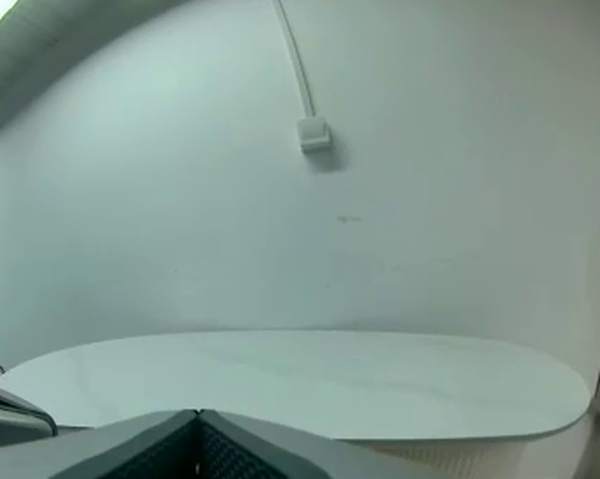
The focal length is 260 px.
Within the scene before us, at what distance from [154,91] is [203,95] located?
245mm

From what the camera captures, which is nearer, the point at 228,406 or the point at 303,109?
the point at 228,406

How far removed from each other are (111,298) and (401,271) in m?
1.078

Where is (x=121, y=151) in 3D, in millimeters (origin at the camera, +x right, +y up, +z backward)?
(-712, 407, -931)

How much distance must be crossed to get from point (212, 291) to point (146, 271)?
0.291 m

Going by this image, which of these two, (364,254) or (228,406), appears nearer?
(228,406)

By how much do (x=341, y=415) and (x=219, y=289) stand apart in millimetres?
621

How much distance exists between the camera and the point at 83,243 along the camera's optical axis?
91.2 cm

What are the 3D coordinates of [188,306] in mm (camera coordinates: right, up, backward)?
(-385, -235, -848)

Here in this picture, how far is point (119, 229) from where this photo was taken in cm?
89.9

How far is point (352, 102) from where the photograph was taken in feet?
2.850

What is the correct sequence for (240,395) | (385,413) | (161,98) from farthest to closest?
1. (161,98)
2. (240,395)
3. (385,413)

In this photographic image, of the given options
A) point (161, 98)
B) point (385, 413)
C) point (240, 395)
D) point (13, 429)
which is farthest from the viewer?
point (161, 98)

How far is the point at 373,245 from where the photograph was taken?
0.823 m

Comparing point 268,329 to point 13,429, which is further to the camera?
point 268,329

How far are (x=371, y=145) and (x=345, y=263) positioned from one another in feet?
1.204

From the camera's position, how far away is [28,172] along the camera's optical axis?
3.266 ft

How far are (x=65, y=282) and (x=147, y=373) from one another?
0.914 metres

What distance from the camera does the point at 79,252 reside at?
90.9 cm

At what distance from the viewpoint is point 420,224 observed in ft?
2.686

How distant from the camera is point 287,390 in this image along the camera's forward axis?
405mm

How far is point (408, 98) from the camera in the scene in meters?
0.857

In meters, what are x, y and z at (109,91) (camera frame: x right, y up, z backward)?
(-0.820, 0.750, -0.972)
